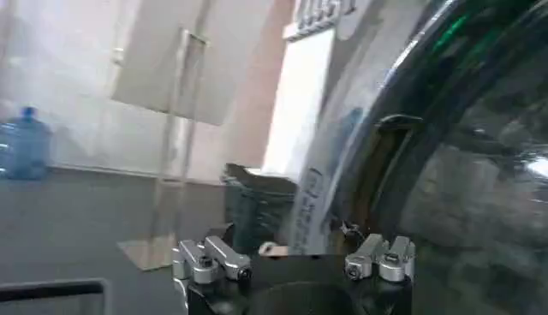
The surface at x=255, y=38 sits 4.6 feet from the camera.
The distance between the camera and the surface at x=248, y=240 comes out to 5.2 feet.
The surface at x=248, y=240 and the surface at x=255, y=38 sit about 3.5 feet from each other.
